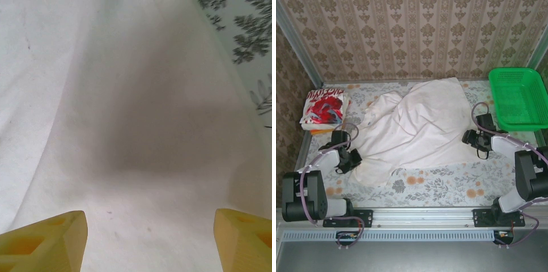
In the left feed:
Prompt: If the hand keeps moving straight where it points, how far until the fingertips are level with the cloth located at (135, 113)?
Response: 4.2 centimetres

